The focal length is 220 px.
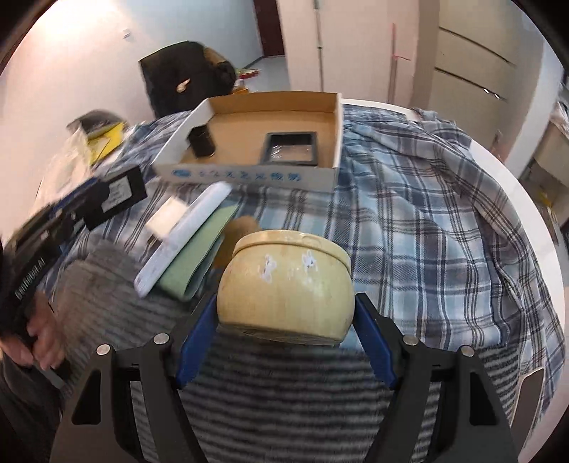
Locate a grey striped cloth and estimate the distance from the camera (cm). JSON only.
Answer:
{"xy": [284, 391], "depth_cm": 12.5}

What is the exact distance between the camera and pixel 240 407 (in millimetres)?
117

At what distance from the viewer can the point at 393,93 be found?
1.059 m

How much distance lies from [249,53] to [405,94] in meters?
3.055

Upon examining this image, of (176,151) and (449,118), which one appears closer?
(176,151)

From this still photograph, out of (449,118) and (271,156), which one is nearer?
(271,156)

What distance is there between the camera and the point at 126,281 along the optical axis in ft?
0.609

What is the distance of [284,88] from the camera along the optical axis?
2.083 meters

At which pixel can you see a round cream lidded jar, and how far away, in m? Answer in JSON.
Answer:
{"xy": [286, 285], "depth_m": 0.087}

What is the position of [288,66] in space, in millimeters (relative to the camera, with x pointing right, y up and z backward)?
(35, 1300, -1291)

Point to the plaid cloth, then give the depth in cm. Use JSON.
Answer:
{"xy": [426, 213], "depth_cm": 21.0}

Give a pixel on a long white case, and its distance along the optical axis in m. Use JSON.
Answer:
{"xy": [185, 242], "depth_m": 0.190}

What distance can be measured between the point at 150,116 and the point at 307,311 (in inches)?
89.20

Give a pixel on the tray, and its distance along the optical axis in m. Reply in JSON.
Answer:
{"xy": [249, 174], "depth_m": 0.232}

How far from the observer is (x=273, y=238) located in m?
0.098

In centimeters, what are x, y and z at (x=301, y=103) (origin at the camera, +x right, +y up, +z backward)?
(3.0, 22.1, -31.2)

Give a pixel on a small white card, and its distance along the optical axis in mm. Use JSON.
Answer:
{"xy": [167, 217], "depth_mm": 224}

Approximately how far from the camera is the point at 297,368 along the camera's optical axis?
13.5 cm

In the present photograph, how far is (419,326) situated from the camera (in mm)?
150

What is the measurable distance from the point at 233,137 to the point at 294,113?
0.110 m

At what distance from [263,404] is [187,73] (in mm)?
1601

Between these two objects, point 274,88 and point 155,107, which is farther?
point 274,88

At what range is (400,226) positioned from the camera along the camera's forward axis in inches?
8.09
